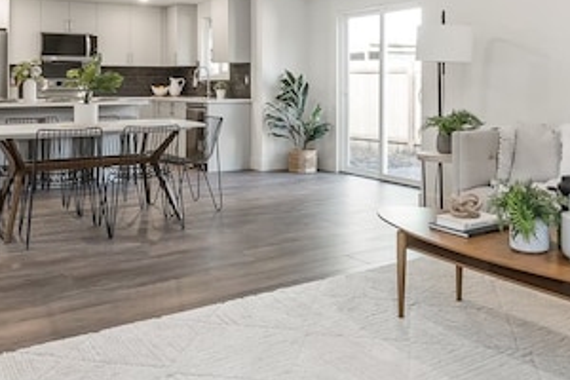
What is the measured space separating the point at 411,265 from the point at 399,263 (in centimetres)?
90

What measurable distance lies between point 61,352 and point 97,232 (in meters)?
2.10

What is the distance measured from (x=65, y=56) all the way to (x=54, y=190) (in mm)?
2866

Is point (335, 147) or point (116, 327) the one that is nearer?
point (116, 327)

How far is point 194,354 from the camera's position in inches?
106

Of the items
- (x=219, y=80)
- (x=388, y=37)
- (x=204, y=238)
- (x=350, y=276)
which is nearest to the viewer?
(x=350, y=276)

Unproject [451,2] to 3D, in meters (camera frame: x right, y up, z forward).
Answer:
(1.38, 1.56, 5.10)

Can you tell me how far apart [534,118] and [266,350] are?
9.54ft

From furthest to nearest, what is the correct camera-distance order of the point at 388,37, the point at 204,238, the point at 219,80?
the point at 219,80 > the point at 388,37 > the point at 204,238

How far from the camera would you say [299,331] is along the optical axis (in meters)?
2.91

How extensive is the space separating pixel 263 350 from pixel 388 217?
0.87m

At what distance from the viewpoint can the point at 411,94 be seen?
22.5 feet

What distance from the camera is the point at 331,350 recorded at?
2.72 metres

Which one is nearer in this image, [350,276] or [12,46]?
[350,276]

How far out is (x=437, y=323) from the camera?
9.75 ft

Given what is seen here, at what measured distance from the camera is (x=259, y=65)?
25.5ft

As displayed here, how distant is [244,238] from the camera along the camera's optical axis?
457 centimetres

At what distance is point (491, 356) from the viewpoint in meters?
2.65

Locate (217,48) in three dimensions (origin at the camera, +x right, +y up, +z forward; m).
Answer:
(-0.86, 1.82, 8.01)

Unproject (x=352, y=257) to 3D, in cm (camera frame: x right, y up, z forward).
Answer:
(42, -41, 407)

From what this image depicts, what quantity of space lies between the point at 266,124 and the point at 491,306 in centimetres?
504

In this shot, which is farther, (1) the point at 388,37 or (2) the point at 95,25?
(2) the point at 95,25

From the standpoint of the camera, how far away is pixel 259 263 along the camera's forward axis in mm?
3974
